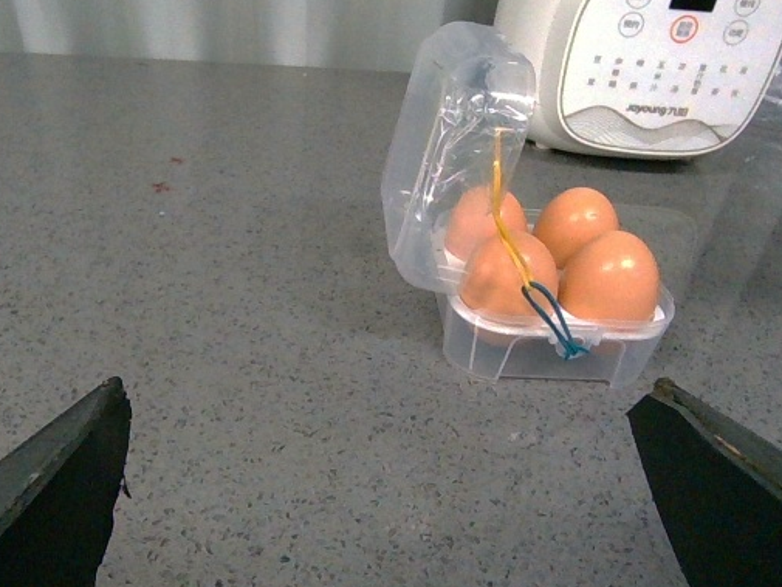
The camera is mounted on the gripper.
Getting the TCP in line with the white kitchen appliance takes 21.3 cm right and 1.9 cm up.
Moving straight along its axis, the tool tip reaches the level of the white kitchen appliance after 37.8 cm.
